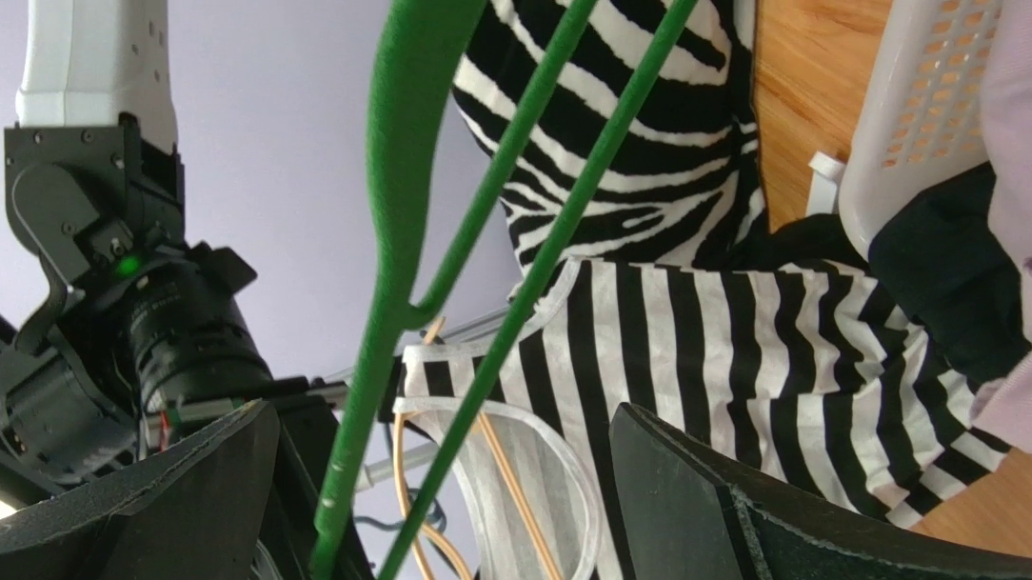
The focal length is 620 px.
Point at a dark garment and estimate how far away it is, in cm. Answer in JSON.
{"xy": [942, 265], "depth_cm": 35.1}
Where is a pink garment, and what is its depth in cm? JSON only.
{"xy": [1014, 398], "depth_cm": 24.6}
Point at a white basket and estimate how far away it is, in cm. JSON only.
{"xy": [917, 143], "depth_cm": 35.8}
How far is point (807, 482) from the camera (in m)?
0.492
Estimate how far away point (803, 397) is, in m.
0.469
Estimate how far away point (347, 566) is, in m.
0.194
